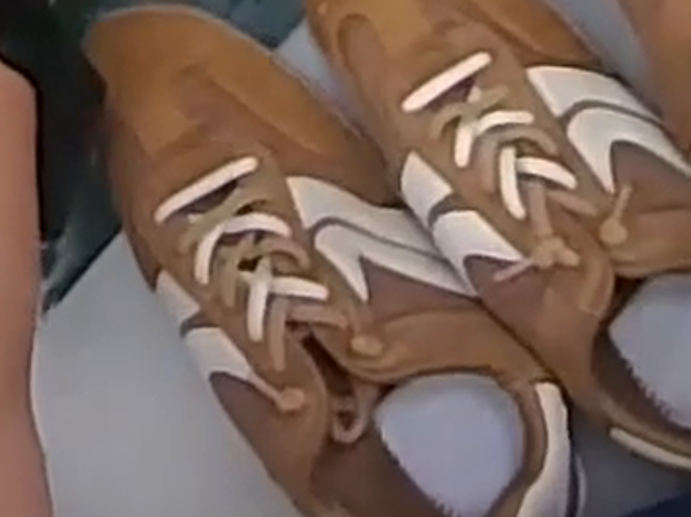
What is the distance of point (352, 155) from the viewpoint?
1.921ft

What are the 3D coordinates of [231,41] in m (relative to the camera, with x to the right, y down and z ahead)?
(-0.043, -0.082, 0.568)

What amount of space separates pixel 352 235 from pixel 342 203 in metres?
0.014

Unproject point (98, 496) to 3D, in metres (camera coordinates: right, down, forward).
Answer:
(-0.097, 0.094, 0.588)

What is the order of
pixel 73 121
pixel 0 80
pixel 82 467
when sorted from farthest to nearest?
pixel 82 467, pixel 73 121, pixel 0 80

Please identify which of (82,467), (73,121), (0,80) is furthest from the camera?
(82,467)

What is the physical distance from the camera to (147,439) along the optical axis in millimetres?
583

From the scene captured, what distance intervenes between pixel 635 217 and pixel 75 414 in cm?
22.7

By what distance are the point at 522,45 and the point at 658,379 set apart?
142 millimetres

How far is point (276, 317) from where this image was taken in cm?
54.1

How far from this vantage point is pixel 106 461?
23.08 inches

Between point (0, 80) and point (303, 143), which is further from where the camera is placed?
point (303, 143)

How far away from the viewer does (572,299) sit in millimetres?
534

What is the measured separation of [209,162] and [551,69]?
13.4 cm

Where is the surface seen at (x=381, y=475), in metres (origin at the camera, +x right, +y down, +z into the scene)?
(0.014, 0.084, 0.581)

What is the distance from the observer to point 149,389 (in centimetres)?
58.3

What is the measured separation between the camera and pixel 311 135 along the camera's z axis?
564mm

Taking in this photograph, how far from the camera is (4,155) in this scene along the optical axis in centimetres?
43.9

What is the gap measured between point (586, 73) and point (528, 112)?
3.6cm

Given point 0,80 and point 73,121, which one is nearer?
point 0,80

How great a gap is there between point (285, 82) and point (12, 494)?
234mm

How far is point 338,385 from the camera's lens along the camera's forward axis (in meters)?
0.552
